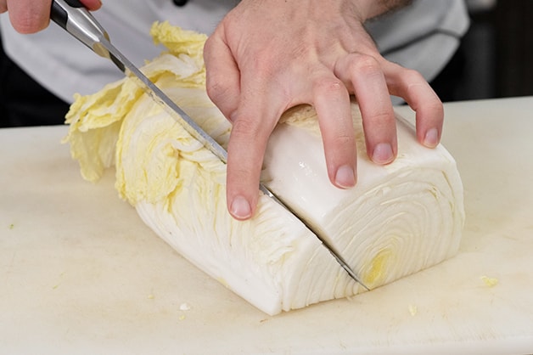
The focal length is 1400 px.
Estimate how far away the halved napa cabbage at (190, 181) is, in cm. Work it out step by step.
Edge pixels: (151, 30), (461, 241)
Real size ≈ 22.6 cm
Size in pixels = sqrt((461 - 151)^2 + (241 - 30)^2) = 375 px
Distance from the camera = focal length * real size / size in pixels = 1400 * 22.6 / 375 = 84.4 cm
